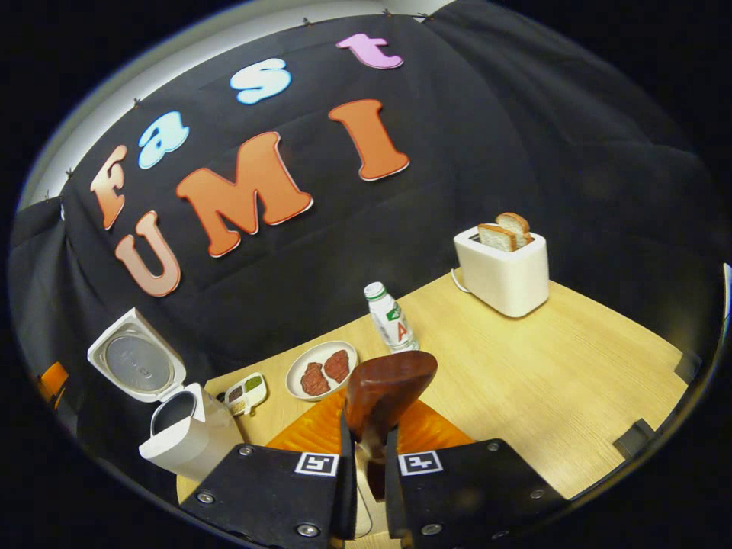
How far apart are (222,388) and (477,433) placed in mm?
799

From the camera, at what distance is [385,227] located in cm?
72.7

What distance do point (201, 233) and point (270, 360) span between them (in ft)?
1.691

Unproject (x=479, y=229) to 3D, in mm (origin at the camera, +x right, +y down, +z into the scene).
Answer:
(250, -115, 493)

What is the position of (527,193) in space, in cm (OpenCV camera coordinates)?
(62.1, -36.0, 74.7)

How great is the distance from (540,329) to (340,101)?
85.8 cm

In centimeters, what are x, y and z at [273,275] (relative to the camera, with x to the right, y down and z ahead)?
(-28.3, 0.3, 71.0)

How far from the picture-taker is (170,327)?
64.8 cm

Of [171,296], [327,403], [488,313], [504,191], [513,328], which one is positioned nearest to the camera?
[327,403]

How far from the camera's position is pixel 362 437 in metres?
0.088

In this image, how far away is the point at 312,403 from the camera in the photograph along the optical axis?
0.482m

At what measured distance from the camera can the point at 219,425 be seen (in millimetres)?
344

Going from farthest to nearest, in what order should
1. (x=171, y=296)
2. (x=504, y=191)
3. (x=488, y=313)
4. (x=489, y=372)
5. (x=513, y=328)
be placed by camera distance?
(x=504, y=191) > (x=171, y=296) > (x=488, y=313) > (x=513, y=328) > (x=489, y=372)

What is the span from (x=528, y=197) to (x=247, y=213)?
0.991 m

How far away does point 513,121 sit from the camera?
59.1cm

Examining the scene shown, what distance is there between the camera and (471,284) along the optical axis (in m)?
0.585

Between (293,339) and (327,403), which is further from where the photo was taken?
(293,339)

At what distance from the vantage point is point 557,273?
30.10 inches

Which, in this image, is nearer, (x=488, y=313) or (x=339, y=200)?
(x=488, y=313)

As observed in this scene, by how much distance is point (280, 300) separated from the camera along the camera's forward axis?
74.1 centimetres

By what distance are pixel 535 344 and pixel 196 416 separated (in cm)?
69.6

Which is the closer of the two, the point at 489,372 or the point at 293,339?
the point at 489,372

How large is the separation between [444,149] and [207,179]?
740 mm
